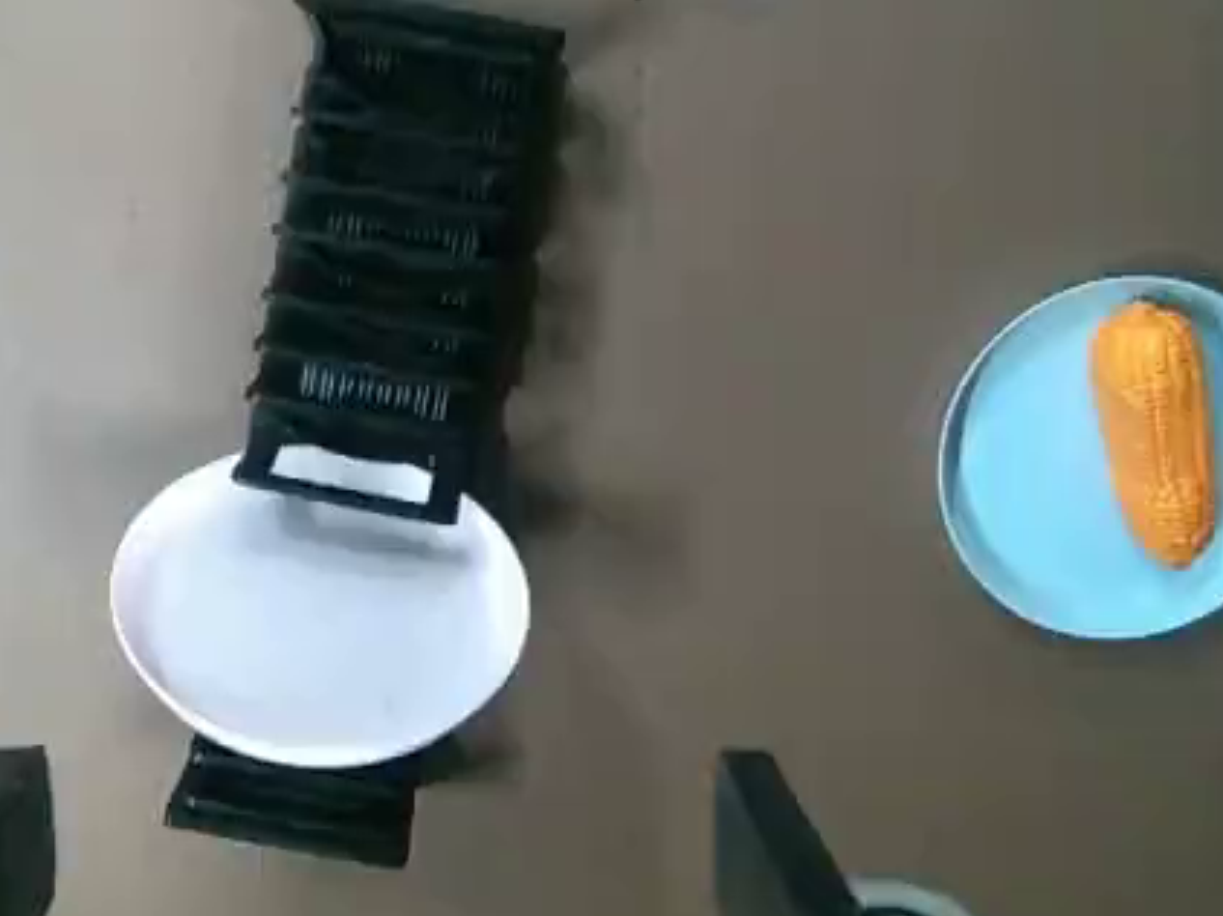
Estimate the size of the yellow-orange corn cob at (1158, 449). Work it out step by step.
Real span ≈ 13.3 cm
Opposite edges: (1137, 302), (1175, 566)
Span in pixels = sqrt((1175 - 1137)^2 + (566 - 302)^2) = 267 px
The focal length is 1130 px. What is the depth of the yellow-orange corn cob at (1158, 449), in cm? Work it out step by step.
Distance = focal length * real span / span in pixels = 1130 * 13.3 / 267 = 56.3 cm
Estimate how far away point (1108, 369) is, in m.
0.539
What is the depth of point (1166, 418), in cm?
52.9
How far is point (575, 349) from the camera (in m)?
0.570
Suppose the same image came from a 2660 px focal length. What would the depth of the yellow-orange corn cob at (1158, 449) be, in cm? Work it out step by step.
Distance = focal length * real span / span in pixels = 2660 * 13.3 / 267 = 132.5 cm
